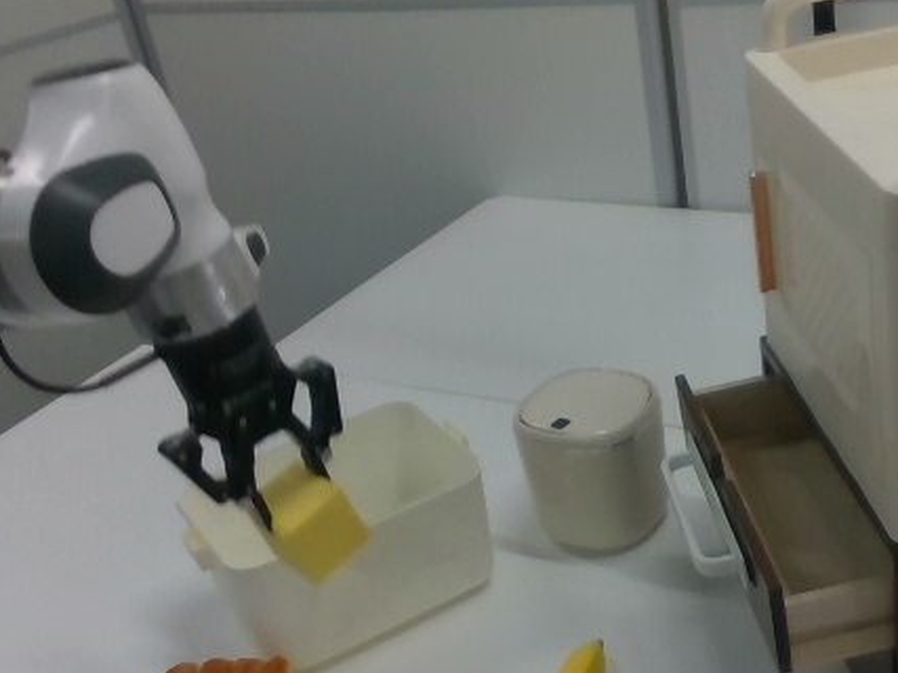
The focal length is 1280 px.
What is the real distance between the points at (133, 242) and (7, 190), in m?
0.073
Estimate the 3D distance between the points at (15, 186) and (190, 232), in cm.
12.0
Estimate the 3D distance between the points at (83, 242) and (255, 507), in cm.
28.5
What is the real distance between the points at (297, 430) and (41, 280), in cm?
25.8
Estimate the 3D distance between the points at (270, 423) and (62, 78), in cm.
28.0
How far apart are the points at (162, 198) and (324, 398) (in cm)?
22.4
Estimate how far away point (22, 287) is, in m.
0.743
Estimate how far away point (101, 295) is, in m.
0.760
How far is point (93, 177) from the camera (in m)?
0.756
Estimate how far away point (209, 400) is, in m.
0.905
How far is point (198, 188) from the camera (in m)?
0.842
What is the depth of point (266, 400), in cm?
94.3
